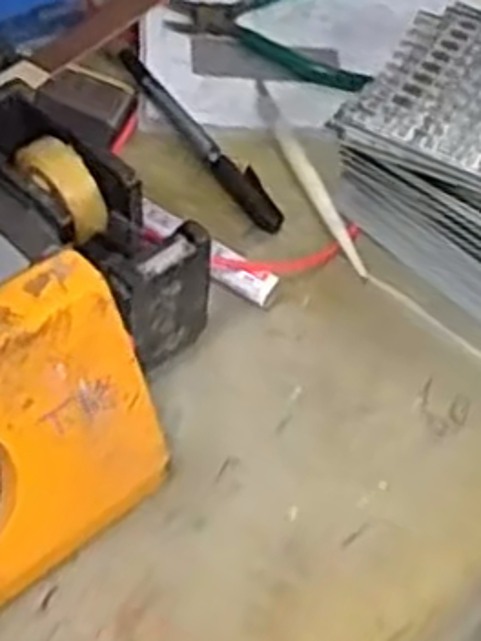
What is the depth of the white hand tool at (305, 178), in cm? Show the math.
Opposite edges: (255, 88), (368, 278)
Real size parallel to the image plane ~ 11.2 cm
Size in the image = sqrt((368 - 255)**2 + (278 - 88)**2) = 221 px
Focal length ~ 1140 px
Distance = focal length * real size / size in the image = 1140 * 11.2 / 221 = 57.8 cm
